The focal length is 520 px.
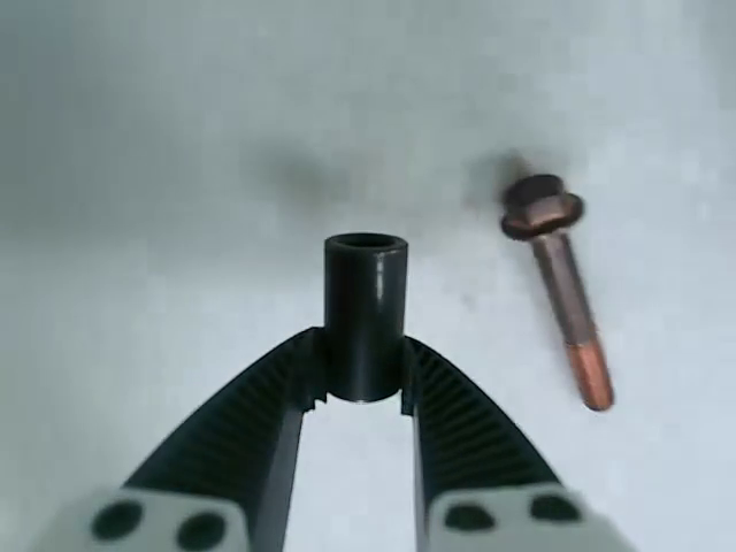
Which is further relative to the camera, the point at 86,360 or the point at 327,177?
the point at 86,360

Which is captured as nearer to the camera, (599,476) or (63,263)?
(63,263)

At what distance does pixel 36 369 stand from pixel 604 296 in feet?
0.589

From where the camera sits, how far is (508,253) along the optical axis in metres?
0.146

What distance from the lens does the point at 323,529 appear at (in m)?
0.195

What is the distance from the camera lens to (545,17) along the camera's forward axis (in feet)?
0.408

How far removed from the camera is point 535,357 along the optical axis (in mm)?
161

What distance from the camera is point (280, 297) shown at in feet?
0.508

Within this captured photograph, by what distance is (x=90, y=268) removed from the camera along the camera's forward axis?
153 millimetres

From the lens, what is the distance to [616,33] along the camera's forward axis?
12.6 cm

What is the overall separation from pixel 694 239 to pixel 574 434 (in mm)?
73

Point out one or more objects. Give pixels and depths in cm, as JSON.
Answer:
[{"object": "copper bolt", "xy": [557, 288], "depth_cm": 14.8}, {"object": "black sleeve", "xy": [365, 311], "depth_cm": 11.9}]

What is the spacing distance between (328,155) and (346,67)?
22mm

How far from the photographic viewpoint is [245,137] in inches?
5.35

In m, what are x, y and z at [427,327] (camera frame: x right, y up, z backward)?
(0.015, -0.015, -0.157)

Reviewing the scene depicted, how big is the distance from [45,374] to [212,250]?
0.075 m

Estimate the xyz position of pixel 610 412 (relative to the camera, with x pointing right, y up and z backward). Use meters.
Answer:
(0.076, -0.045, -0.172)
